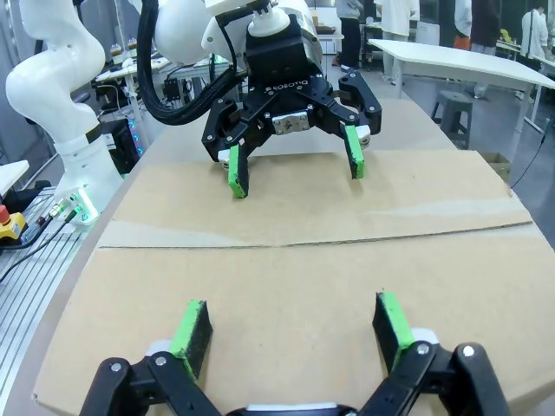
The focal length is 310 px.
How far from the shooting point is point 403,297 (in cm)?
15.0

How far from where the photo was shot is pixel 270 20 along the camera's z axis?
229 millimetres

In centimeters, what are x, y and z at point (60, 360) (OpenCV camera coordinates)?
(-11.5, 7.7, 12.4)

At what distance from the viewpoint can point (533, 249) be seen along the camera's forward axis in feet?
0.53

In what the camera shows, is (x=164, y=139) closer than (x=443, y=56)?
Yes

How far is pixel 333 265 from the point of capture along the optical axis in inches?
7.29

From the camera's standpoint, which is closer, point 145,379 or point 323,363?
point 145,379

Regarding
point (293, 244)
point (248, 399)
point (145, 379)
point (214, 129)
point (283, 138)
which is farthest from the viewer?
point (283, 138)

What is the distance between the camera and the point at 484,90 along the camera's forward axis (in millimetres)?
3235

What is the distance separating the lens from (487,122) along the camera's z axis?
8.648 ft

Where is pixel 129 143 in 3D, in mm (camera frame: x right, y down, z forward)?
(-1027, -496, 1966)

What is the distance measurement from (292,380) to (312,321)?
0.116ft

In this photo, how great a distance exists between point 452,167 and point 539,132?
11.773 ft

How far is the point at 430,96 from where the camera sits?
315.2 cm

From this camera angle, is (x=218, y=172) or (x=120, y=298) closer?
(x=120, y=298)

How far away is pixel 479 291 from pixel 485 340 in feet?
0.11

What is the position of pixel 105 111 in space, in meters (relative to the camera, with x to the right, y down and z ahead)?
(-1.917, -1.151, 2.985)

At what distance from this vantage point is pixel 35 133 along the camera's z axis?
2.85 metres

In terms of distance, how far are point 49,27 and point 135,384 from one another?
660 millimetres

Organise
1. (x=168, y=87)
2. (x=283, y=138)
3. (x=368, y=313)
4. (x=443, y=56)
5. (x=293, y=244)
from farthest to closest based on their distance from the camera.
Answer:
(x=168, y=87) → (x=443, y=56) → (x=283, y=138) → (x=293, y=244) → (x=368, y=313)

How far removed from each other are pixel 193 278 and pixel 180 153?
16.24 inches

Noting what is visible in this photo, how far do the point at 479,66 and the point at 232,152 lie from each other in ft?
4.89

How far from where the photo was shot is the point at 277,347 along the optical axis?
0.15m
